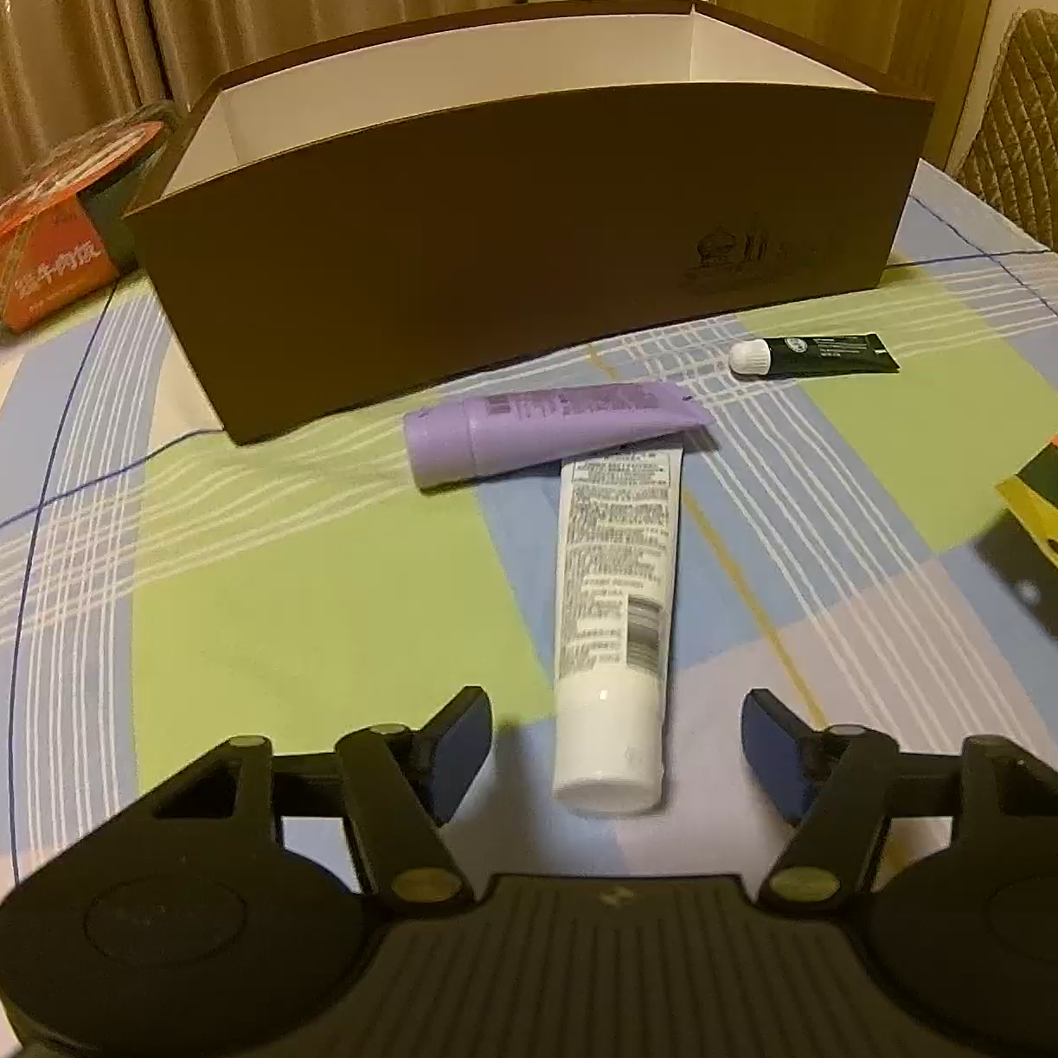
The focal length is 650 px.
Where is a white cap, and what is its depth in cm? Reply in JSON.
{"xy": [608, 750], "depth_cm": 15.0}
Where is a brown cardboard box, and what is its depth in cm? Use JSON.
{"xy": [387, 212], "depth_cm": 19.2}
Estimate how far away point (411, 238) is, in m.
0.205
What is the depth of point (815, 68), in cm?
28.1
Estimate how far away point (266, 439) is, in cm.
24.4
